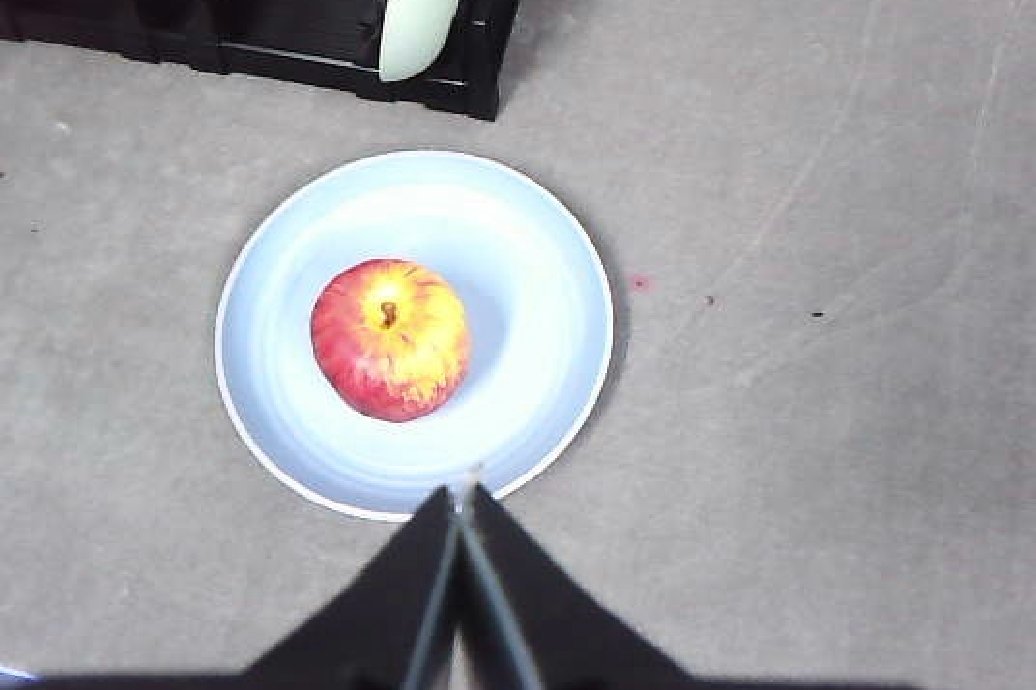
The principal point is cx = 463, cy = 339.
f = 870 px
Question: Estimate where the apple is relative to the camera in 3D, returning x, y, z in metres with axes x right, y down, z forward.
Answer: (-0.032, -0.003, 0.382)

